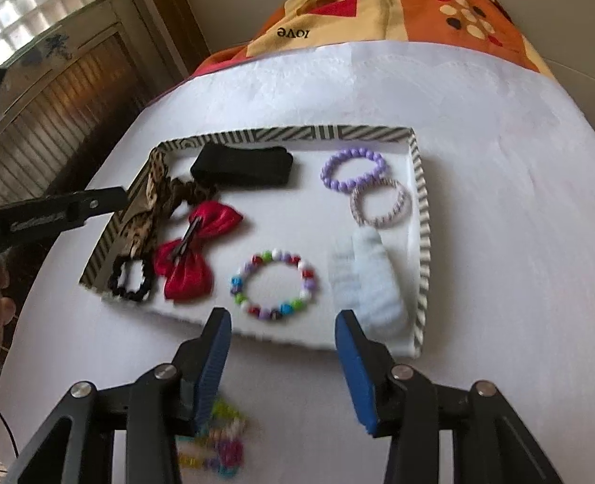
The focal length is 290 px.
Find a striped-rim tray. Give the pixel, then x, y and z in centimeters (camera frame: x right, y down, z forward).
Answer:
(419, 182), at (11.0, -5.3, 24.1)

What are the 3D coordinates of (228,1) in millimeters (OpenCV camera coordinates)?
(-169, -633, 555)

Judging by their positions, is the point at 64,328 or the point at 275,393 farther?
the point at 64,328

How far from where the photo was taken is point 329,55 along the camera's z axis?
0.351 metres

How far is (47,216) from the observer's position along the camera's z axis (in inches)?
4.03

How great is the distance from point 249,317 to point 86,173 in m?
0.527

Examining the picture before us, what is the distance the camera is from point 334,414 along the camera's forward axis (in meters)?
0.179

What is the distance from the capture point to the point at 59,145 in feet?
1.352

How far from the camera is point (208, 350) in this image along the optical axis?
0.287 ft

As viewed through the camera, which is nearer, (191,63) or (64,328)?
(64,328)

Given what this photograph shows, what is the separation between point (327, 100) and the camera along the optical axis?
33.9 cm

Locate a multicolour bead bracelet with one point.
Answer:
(277,285)

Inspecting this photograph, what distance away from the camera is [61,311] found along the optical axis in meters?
0.276

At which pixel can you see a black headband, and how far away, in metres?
(246, 164), 0.299 metres

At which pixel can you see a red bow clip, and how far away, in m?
(194, 248), 0.268 m

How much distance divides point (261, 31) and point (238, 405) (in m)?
0.629

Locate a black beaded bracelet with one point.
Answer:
(132, 280)

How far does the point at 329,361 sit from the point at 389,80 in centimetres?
33.2

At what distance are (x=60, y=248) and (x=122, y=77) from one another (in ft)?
1.439

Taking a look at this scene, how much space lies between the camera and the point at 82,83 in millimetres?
417

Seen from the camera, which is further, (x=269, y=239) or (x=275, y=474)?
(x=269, y=239)

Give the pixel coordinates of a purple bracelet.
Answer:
(352,168)

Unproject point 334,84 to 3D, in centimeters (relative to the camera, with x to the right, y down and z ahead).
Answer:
(5.2, -20.5, 34.0)
